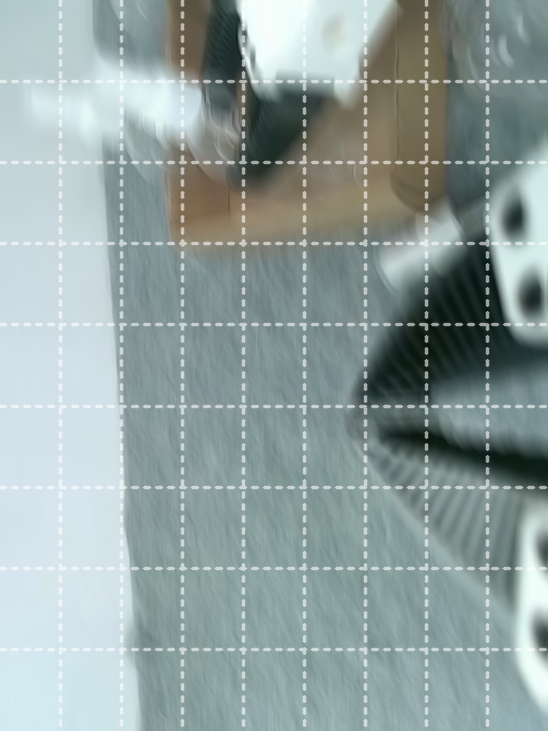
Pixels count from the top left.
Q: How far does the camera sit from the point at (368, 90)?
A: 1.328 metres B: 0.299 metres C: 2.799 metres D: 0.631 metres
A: B: 0.299 metres
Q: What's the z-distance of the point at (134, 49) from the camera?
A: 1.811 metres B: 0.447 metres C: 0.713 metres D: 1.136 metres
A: B: 0.447 metres
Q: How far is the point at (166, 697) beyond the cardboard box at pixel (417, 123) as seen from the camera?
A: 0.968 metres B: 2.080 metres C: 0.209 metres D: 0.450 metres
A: C: 0.209 metres
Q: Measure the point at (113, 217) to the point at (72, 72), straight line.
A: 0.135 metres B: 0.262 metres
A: A: 0.135 metres
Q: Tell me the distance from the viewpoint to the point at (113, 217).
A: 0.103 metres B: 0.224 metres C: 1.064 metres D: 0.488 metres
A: D: 0.488 metres
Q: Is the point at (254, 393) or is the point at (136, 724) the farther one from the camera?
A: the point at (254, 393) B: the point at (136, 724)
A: B: the point at (136, 724)
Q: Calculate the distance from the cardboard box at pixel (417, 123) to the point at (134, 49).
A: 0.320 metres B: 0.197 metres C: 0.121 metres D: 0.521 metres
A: A: 0.320 metres
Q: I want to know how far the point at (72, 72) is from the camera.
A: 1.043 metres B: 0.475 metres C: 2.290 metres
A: B: 0.475 metres
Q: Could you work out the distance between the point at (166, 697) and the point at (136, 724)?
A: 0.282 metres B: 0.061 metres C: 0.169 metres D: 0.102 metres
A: B: 0.061 metres
